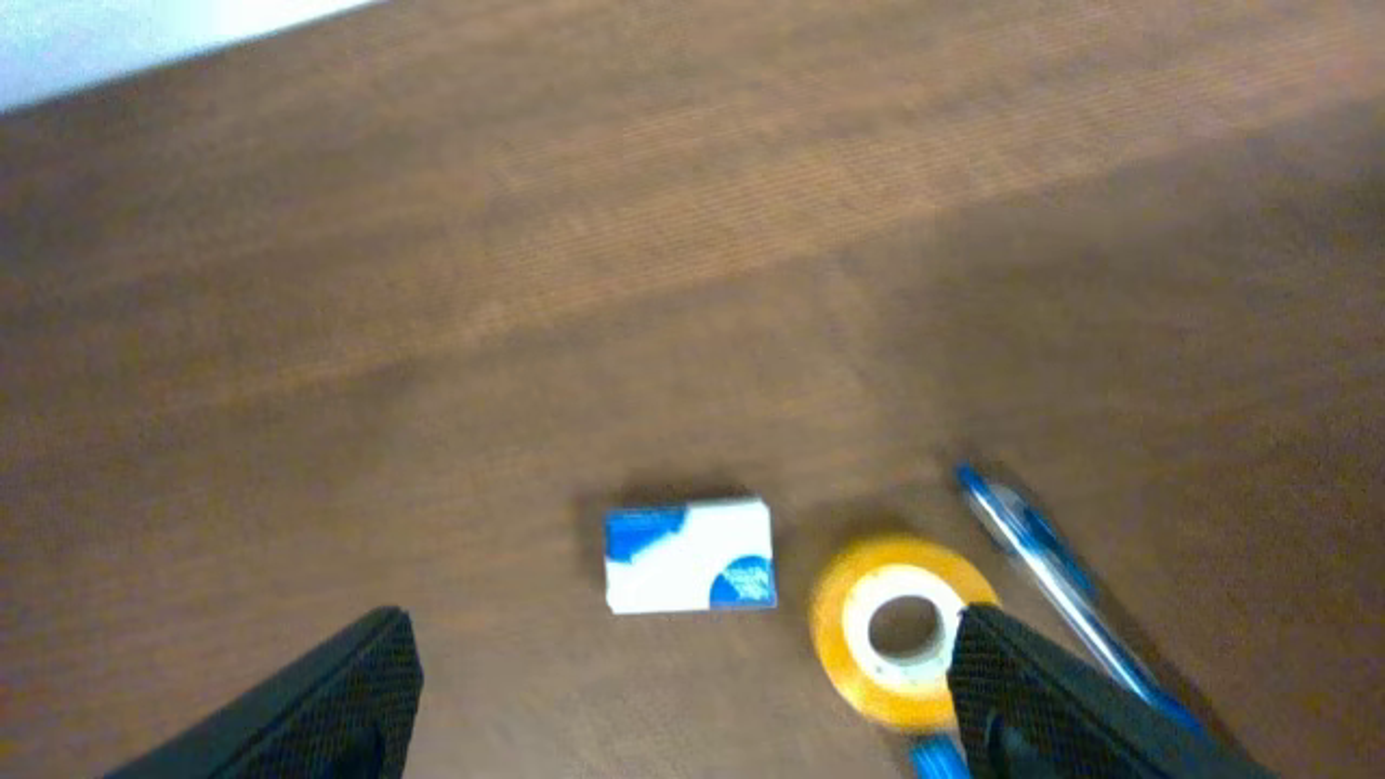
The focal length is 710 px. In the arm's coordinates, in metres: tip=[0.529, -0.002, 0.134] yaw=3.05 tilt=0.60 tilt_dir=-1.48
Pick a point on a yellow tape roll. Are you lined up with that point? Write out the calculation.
Yellow tape roll: pixel (892, 565)
Going straight down, the gripper lands at: (737, 553)
Offset right in the image ≈ 0.047 m
Offset up in the image ≈ -0.003 m
Image right, in the arm's axes = (cos(yaw), sin(yaw)) = (cos(3.05), sin(3.05)) = (-0.996, 0.091)
Image up, in the arm's axes = (-sin(yaw), cos(yaw)) = (-0.091, -0.996)
Move = offset right × image right + offset up × image up = 0.047 × (-0.996, 0.091) + (-0.003) × (-0.091, -0.996) = (-0.047, 0.007) m
Goal = tip + move = (0.529, -0.002) + (-0.047, 0.007) = (0.482, 0.005) m
Length of the move = √((-0.047)² + 0.007²) = 0.048 m
Lined up (within 0.02 m)? 0.048 ≥ 0.02, so no
